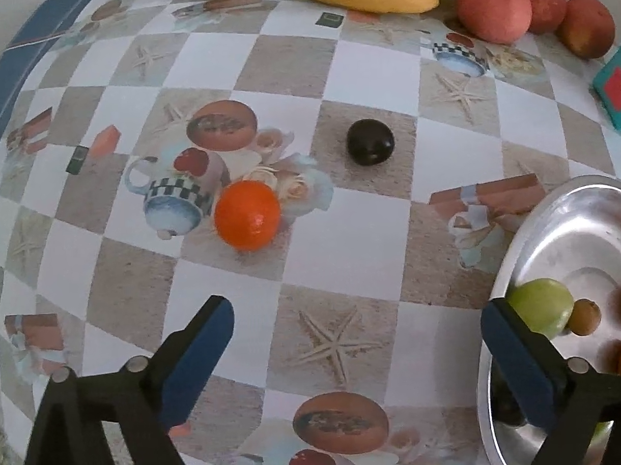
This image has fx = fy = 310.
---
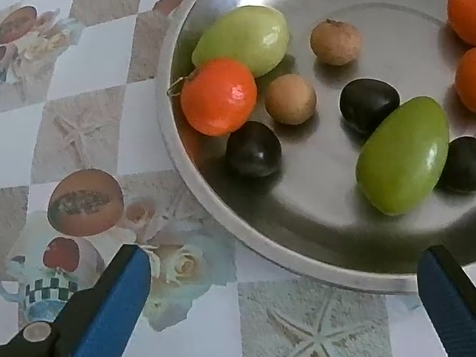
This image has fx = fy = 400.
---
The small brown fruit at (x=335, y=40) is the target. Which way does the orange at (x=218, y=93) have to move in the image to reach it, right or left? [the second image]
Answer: right
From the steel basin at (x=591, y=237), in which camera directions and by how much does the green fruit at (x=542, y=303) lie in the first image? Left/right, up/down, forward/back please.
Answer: 8.2 cm to the left, then 2.9 cm down, then 5.1 cm back
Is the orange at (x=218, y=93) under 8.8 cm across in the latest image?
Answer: yes
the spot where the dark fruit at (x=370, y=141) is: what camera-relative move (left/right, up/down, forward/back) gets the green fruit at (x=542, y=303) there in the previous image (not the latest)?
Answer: 9.2 cm to the left, then 9.0 cm up, then 3.6 cm forward
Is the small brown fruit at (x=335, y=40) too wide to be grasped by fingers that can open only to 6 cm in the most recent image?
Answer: no
